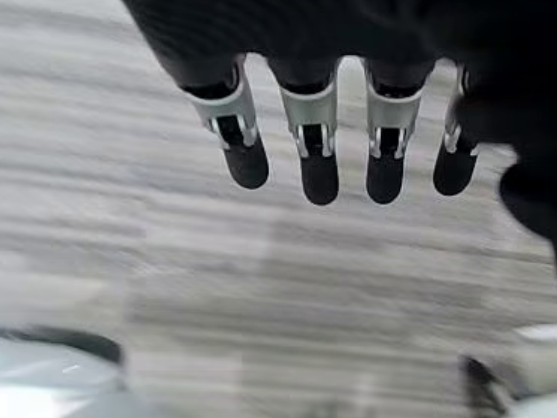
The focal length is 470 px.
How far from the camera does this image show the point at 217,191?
613 mm

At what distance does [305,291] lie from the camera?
1.941ft

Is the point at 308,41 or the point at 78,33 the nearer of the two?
the point at 308,41

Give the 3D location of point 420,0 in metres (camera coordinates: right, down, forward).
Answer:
(0.016, -0.024, 0.055)

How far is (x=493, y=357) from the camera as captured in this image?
566mm

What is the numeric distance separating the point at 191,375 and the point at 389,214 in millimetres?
320

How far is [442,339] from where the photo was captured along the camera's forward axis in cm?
57.4

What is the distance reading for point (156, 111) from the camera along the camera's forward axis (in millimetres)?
630

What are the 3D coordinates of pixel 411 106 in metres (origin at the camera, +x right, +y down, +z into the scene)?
(0.043, -0.033, 0.150)

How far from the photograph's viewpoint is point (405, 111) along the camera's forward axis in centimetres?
15.0

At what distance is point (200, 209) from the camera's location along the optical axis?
0.609 meters

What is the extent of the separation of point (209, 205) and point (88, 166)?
0.149 metres

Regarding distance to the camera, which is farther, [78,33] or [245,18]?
[78,33]

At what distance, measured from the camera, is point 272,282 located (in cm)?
59.4

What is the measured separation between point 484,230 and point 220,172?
1.173 feet

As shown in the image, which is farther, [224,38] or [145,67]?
[145,67]

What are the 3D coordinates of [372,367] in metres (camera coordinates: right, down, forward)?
(0.119, 0.204, 0.572)

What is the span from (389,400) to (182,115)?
44.7cm

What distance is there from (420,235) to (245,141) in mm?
485

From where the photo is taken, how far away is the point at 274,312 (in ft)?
1.926

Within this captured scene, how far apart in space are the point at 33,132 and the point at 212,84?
1.882 ft
